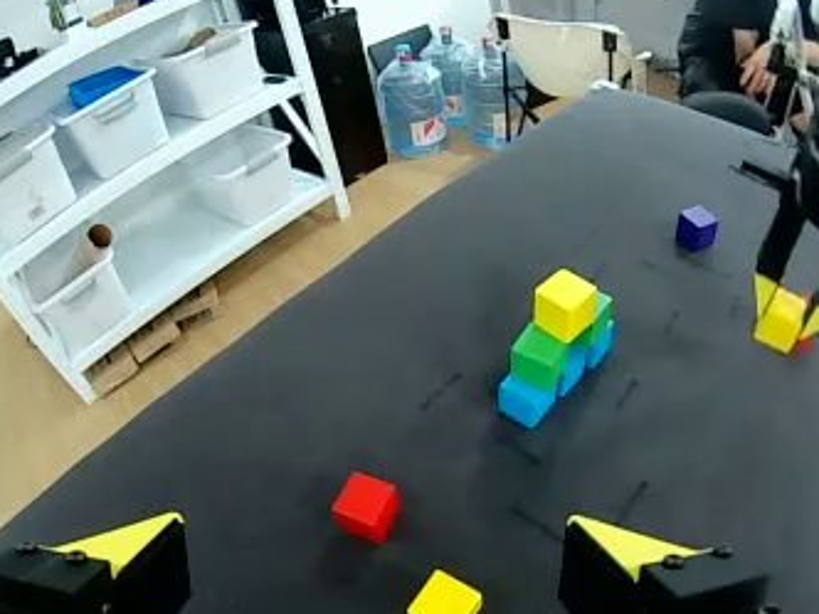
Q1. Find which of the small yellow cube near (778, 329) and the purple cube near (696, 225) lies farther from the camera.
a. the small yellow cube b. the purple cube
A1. b

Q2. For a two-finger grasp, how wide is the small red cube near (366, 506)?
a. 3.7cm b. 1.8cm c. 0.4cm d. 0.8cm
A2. a

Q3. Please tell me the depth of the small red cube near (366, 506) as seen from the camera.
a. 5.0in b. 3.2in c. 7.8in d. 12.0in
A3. d

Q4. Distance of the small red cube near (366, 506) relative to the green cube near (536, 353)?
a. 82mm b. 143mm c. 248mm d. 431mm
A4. b

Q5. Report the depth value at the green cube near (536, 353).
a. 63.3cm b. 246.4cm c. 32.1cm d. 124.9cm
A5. c

